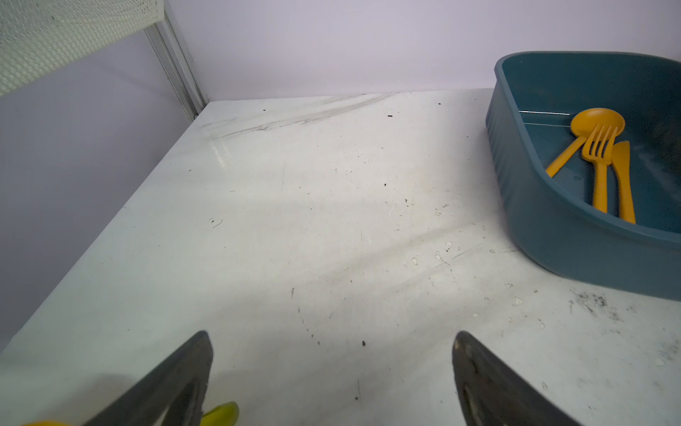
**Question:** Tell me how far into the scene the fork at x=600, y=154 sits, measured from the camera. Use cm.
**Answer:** Maybe 24.1 centimetres.

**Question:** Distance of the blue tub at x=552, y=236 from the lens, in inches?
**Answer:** Approximately 5.9 inches.

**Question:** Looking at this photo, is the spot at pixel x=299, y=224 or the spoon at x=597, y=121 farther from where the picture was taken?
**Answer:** The spoon at x=597, y=121 is the more distant one.

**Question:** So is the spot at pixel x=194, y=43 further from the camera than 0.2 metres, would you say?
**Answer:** yes

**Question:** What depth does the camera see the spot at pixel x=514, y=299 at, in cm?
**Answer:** 16.1 centimetres.

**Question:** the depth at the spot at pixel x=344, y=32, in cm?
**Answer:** About 35.8 centimetres from the camera.

